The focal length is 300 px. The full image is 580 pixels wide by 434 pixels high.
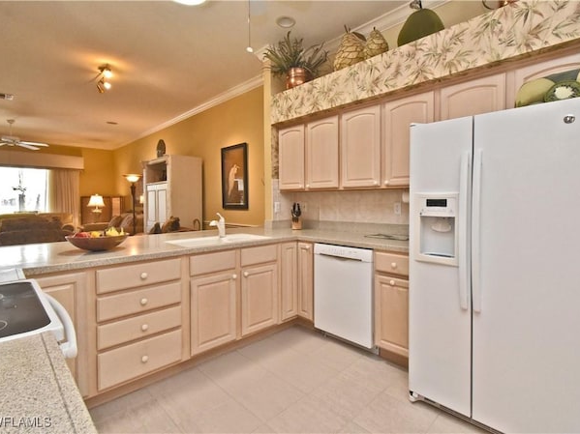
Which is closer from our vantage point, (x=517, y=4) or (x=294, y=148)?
(x=517, y=4)

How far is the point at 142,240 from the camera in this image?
2455mm

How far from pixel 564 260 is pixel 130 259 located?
7.24 feet

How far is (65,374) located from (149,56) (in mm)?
3660

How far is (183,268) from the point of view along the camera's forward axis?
205 cm

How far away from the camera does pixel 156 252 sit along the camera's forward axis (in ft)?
6.29

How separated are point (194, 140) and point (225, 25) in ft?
9.04

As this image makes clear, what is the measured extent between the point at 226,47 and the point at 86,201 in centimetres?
720

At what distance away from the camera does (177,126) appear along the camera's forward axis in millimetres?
5790

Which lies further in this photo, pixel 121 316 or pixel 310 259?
pixel 310 259

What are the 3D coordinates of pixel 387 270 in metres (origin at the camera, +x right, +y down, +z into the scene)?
(0.70, 0.38, 2.17)

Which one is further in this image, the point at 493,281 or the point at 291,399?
the point at 291,399

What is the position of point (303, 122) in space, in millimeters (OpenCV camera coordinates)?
(139, -972, 3110)

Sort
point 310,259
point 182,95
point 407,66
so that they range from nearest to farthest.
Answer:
1. point 407,66
2. point 310,259
3. point 182,95

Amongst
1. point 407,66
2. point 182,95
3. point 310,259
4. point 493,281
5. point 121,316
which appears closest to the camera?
point 493,281

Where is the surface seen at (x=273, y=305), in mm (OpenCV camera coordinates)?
(-143, 774, 2636)

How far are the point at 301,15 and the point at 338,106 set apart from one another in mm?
854

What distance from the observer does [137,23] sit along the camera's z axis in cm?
275

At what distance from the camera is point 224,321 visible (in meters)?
2.28

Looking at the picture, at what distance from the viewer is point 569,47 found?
168 centimetres

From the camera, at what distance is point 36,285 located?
3.62 feet

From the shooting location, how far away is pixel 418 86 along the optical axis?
88.3 inches

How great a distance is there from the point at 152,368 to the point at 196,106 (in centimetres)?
430
